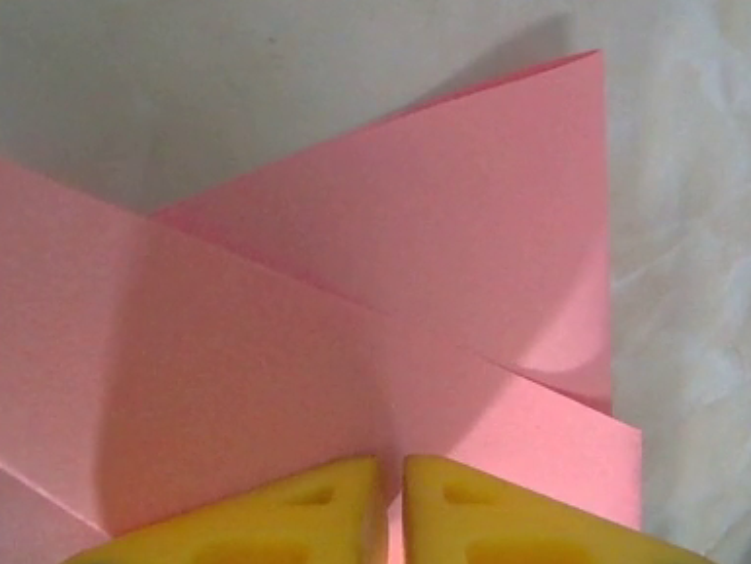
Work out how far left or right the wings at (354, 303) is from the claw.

0.4 cm left

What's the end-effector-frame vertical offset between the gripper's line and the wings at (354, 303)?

2.7 cm up

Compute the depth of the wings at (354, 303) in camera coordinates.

roughly 8.3 cm

